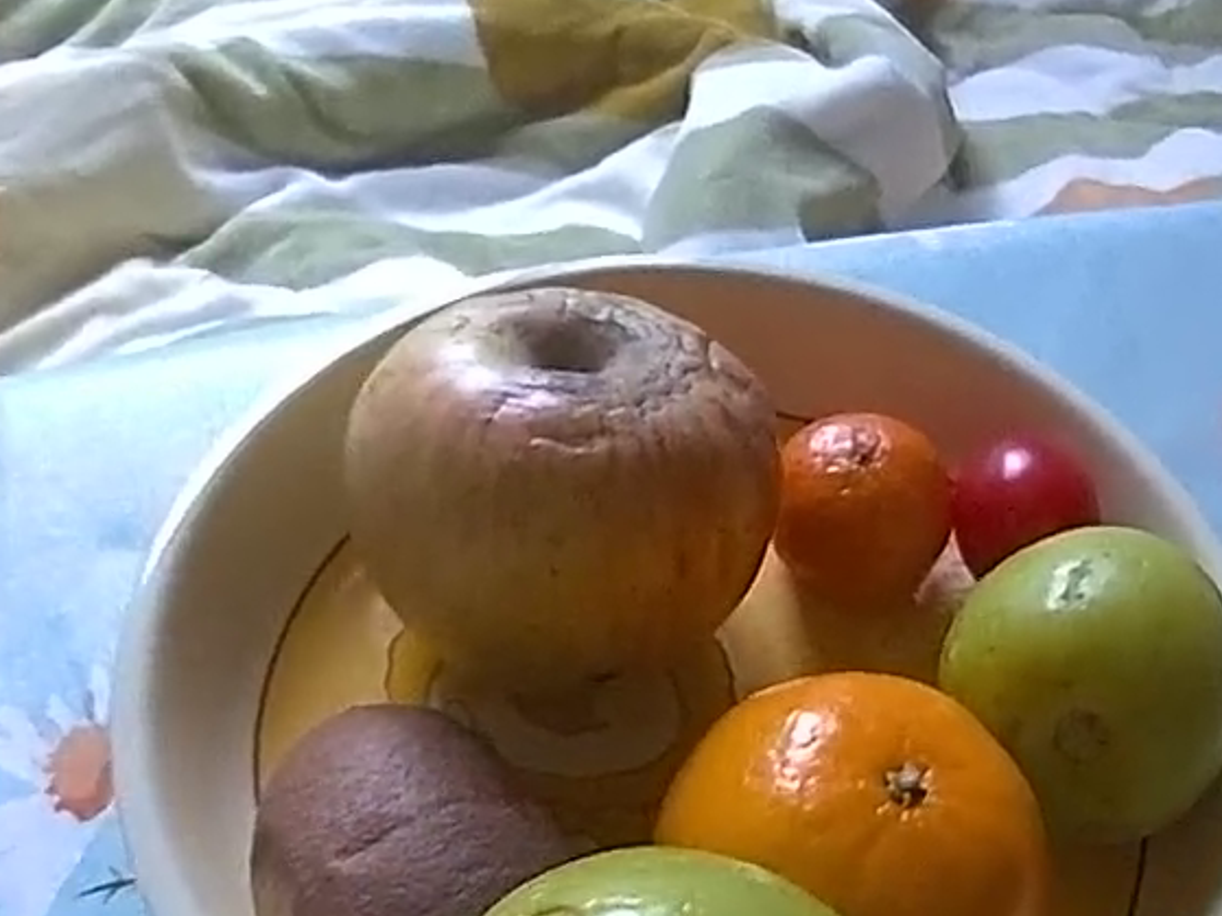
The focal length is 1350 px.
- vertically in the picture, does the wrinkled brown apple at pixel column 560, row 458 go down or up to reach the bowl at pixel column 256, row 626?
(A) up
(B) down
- B
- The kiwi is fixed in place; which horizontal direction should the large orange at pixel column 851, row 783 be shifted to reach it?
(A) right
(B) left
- B
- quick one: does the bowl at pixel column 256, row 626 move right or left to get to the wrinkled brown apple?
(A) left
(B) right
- B
